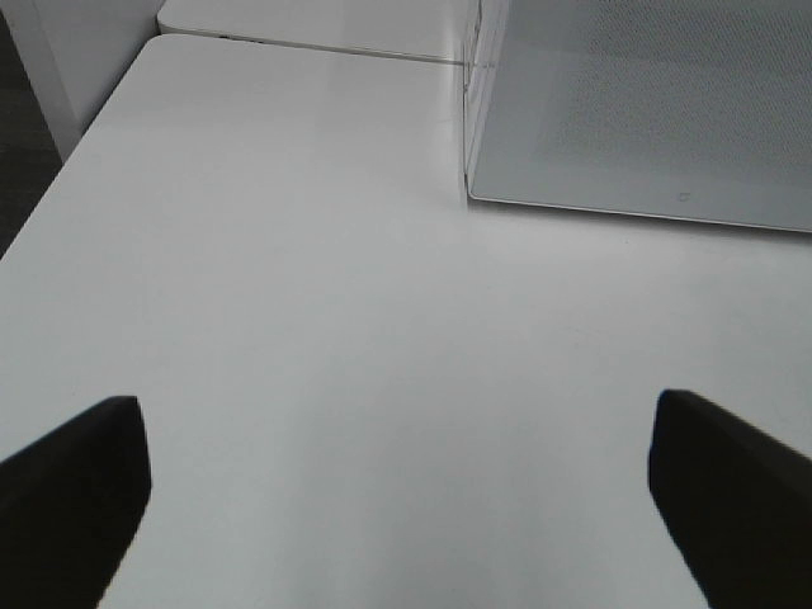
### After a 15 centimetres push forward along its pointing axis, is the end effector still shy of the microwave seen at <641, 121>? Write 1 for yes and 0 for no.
1

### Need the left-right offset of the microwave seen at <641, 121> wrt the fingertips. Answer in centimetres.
17.7 centimetres to the right

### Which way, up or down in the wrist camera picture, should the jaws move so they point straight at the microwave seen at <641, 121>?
Up

